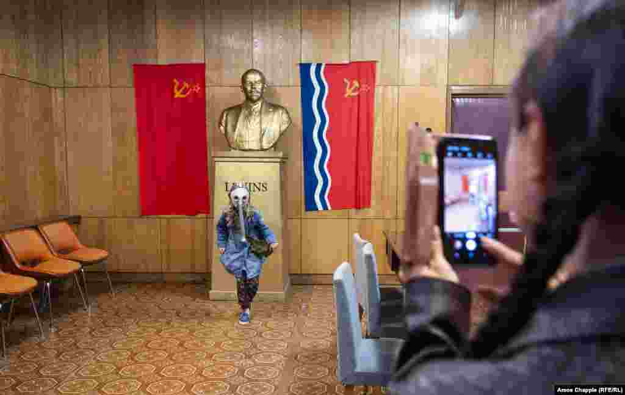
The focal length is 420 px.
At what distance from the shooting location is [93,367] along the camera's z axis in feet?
9.77

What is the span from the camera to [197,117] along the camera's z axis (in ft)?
16.9

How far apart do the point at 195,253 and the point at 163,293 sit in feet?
2.24

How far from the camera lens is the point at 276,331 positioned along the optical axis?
365 centimetres

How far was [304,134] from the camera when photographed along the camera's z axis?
5.09 meters

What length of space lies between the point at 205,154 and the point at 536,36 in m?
5.03

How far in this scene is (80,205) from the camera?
5.35 metres

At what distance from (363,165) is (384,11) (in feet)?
6.15

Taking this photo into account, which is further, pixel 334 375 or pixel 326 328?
pixel 326 328

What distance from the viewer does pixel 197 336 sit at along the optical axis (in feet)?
11.7

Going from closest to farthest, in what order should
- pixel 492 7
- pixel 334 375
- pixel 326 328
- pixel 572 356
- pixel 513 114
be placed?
pixel 572 356 → pixel 513 114 → pixel 334 375 → pixel 326 328 → pixel 492 7

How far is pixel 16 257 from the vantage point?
376 cm

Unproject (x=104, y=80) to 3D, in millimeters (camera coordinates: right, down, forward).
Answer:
(-2617, -1471, 5215)

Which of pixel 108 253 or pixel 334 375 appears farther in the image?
pixel 108 253

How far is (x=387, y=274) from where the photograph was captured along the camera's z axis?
532cm

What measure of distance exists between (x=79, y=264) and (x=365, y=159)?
3.30m

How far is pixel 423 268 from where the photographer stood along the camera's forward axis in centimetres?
58

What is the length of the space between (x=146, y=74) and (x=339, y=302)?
4.35 m

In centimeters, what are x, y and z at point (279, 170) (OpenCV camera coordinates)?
(-36, -30, 458)

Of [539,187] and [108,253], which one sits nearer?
[539,187]

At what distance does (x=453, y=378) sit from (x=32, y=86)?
5831 mm

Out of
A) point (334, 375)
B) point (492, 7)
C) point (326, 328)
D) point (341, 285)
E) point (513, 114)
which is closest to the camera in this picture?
point (513, 114)

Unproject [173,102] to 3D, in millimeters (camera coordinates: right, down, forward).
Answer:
(-1724, -1170, 5137)
